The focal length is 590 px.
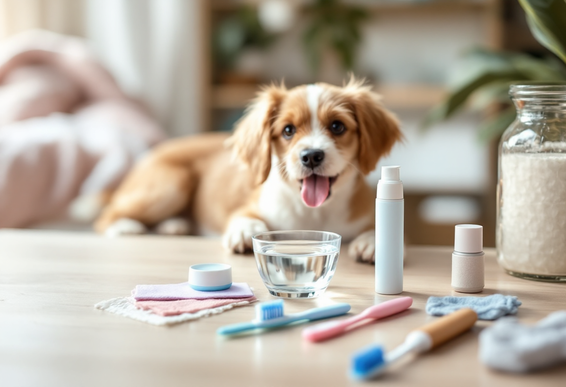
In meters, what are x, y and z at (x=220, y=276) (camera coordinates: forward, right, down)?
(0.84, -0.09, 0.12)

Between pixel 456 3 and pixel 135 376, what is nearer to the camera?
pixel 135 376

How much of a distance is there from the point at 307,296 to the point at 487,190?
2533mm

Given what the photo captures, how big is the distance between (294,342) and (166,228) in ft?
4.21

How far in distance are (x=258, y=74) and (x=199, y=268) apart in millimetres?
2556

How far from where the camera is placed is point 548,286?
35.6 inches

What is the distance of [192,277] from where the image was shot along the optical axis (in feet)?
2.79

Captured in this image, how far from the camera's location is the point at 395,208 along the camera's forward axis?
0.83 metres

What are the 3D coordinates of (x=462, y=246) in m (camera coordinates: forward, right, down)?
(0.85, 0.26, 0.08)

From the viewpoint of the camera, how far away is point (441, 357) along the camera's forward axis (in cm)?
61

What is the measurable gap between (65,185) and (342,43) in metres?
1.60

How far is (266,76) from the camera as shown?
3.46 meters

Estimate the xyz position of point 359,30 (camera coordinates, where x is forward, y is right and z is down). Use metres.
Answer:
(3.13, 0.41, -0.87)

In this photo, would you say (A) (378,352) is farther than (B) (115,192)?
No

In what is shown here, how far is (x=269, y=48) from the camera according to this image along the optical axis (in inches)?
136

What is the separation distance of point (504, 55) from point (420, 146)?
148 cm

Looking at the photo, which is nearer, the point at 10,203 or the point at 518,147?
the point at 518,147

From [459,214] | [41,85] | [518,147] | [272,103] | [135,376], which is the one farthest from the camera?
[459,214]

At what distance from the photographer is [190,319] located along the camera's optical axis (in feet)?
2.38

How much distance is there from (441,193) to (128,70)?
1950 mm

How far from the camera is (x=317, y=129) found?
4.13 feet

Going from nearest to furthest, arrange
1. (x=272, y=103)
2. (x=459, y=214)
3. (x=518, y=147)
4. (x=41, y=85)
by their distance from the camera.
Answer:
(x=518, y=147) < (x=272, y=103) < (x=41, y=85) < (x=459, y=214)

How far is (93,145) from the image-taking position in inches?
90.5
